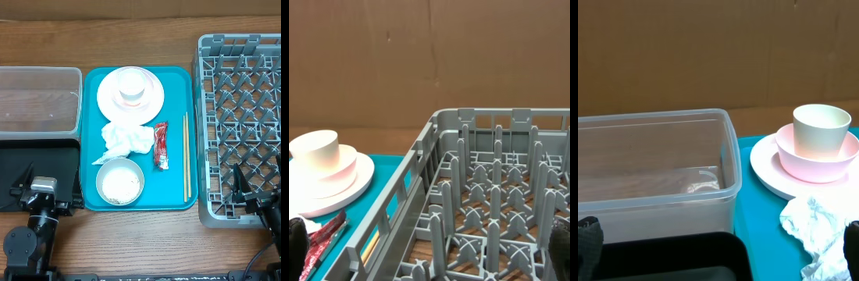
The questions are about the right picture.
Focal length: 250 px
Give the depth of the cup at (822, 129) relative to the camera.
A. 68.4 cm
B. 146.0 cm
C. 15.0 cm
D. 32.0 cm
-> D
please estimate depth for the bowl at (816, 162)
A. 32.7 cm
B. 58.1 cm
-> A
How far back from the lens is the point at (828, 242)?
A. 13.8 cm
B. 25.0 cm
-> B
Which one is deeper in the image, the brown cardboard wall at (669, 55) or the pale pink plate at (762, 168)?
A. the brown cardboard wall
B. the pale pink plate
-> A
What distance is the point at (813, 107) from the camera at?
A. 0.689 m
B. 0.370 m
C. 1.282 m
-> B
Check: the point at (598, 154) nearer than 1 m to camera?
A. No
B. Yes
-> B
